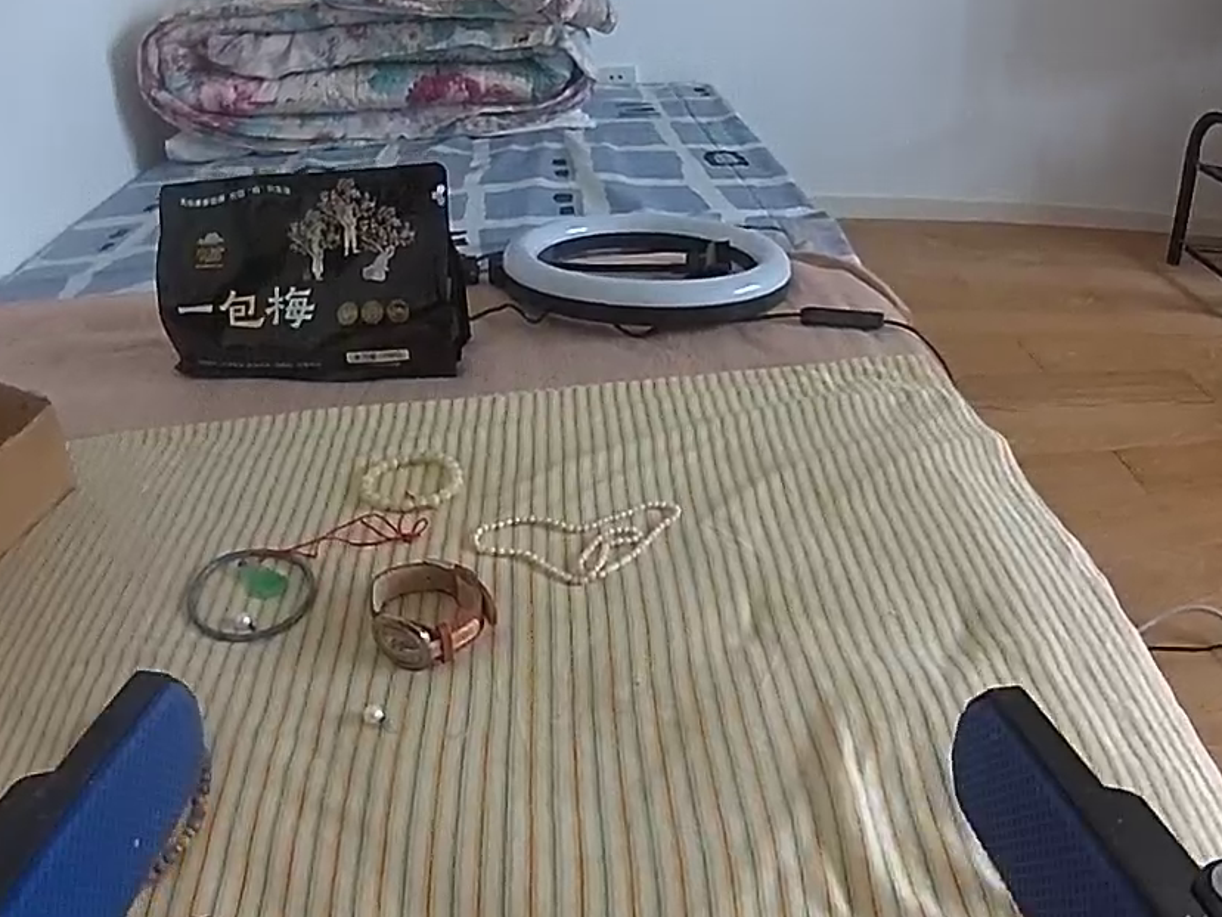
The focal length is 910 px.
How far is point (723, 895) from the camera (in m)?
0.304
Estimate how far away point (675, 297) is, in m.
0.696
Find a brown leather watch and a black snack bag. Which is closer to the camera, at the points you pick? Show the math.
Brown leather watch: at (418, 646), depth ≈ 40.9 cm
Black snack bag: at (304, 273), depth ≈ 65.0 cm
Compare the depths: 40.9 < 65.0
Answer: brown leather watch
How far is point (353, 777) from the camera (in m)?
0.357
